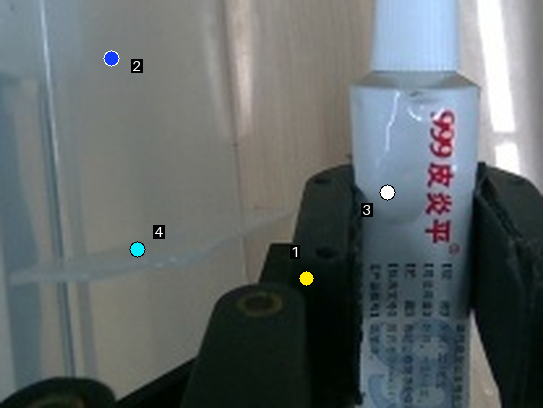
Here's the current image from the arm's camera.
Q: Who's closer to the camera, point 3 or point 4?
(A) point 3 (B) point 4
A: A
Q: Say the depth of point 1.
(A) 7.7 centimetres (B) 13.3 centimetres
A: A
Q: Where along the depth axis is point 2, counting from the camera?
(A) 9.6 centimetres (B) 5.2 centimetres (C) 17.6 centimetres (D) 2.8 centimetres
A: C
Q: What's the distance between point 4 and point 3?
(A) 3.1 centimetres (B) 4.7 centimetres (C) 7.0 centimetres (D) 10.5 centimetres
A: D
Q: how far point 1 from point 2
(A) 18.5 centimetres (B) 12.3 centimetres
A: B
